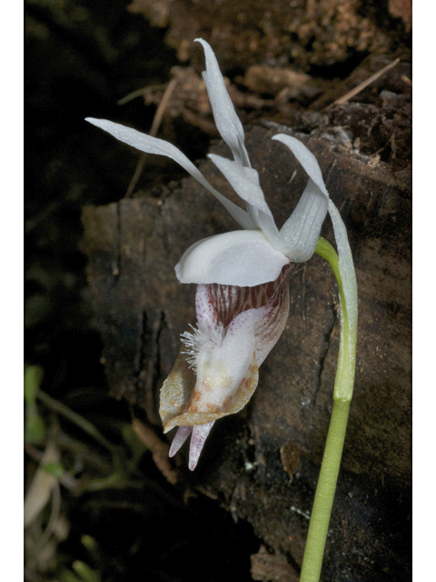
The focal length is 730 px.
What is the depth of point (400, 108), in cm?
7.8
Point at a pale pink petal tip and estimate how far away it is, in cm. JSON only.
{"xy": [198, 443], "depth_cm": 7.0}
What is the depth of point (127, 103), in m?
0.10
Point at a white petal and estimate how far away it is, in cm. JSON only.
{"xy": [172, 154], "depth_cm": 6.8}
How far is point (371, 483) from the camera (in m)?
0.07
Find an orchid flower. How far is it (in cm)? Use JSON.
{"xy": [232, 275], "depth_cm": 6.5}
